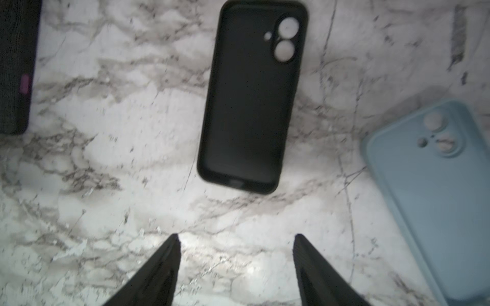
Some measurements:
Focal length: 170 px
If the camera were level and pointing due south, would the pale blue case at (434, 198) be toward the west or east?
west
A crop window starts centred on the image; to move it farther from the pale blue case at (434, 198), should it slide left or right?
left
